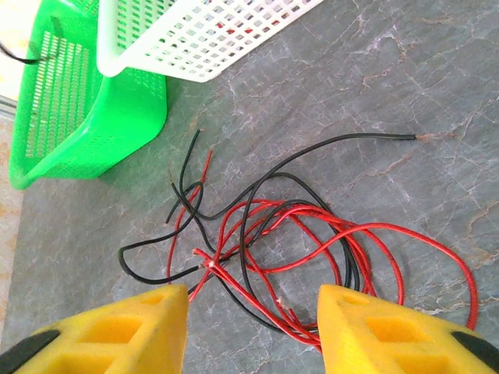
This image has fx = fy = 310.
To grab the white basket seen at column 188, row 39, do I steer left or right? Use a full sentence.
To reach the white basket seen at column 188, row 39, the hand has to go left.
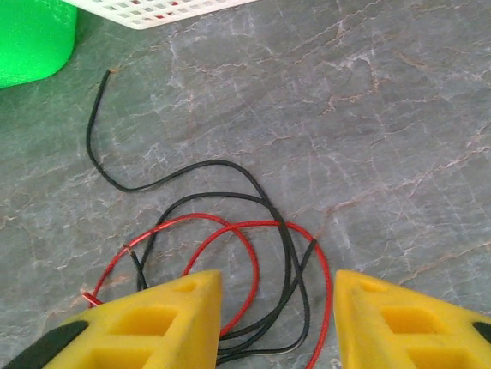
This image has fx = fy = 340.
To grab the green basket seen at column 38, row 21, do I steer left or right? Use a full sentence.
To reach the green basket seen at column 38, row 21, the hand has to go left.
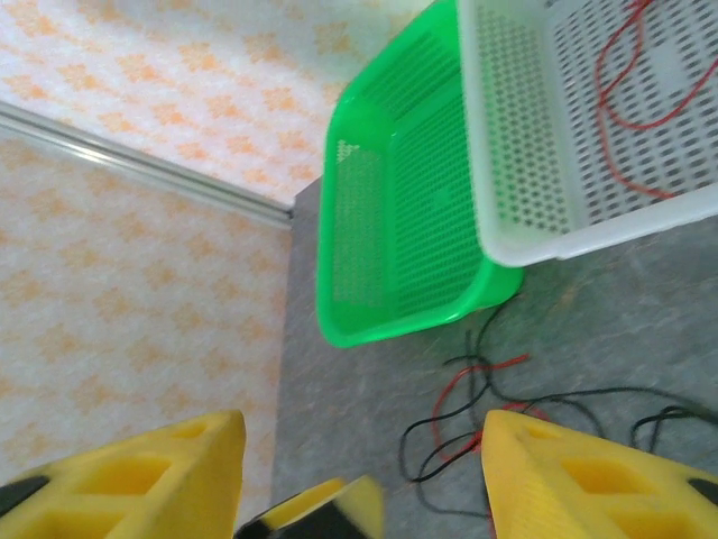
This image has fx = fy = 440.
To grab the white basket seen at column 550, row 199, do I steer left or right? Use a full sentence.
To reach the white basket seen at column 550, row 199, the hand has to go right.
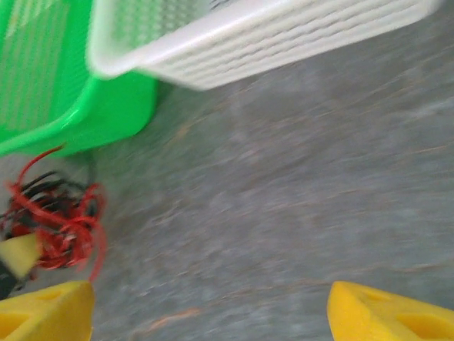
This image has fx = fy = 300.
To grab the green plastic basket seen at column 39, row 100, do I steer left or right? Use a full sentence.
To reach the green plastic basket seen at column 39, row 100, the hand has to go left.
